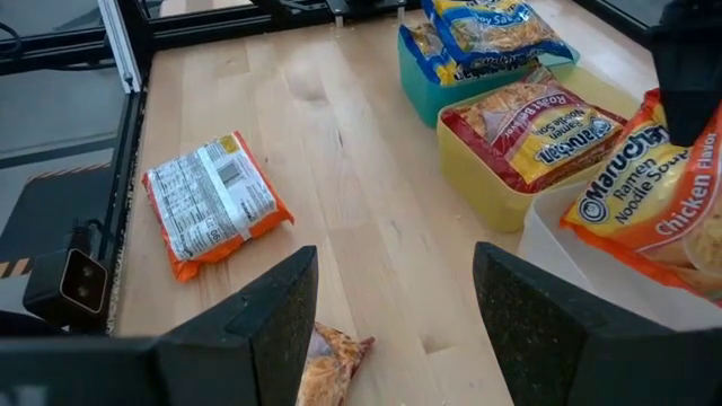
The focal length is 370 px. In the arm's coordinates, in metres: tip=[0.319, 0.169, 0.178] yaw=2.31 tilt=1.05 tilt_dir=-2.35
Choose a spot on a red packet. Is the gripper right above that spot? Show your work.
Red packet: at (333, 355)
Where the gripper would land: (397, 401)
Gap right in the picture ≈ -0.042 m
Gap up in the picture ≈ 0.022 m
Picture right, in the arm's axes = (cos(yaw), sin(yaw)) = (cos(2.31), sin(2.31)) = (-0.674, 0.739)
Picture up, in the arm's axes = (-sin(yaw), cos(yaw)) = (-0.739, -0.674)
Move = gap right * picture right + gap up * picture up = -0.042 * (-0.674, 0.739) + 0.022 * (-0.739, -0.674) = (0.012, -0.046) m
Target = tip + move = (0.319, 0.169) + (0.012, -0.046) = (0.331, 0.123) m
Distance to move = sqrt(0.012^2 + (-0.046)^2) = 0.048 m
Lined up (within 0.02 m)? 0.048 >= 0.02, so no
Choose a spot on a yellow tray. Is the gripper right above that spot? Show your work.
Yellow tray: at (495, 169)
Where the gripper would land: (397, 401)
Gap right in the picture ≈ 0.094 m
Gap up in the picture ≈ 0.165 m
Picture right, in the arm's axes = (cos(yaw), sin(yaw)) = (cos(2.31), sin(2.31)) = (-0.674, 0.739)
Picture up, in the arm's axes = (-sin(yaw), cos(yaw)) = (-0.739, -0.674)
Move = gap right * picture right + gap up * picture up = 0.094 * (-0.674, 0.739) + 0.165 * (-0.739, -0.674) = (-0.185, -0.042) m
Target = tip + move = (0.319, 0.169) + (-0.185, -0.042) = (0.134, 0.127) m
Distance to move = sqrt((-0.185)^2 + (-0.042)^2) = 0.190 m
Lined up (within 0.02 m)? 0.190 >= 0.02, so no
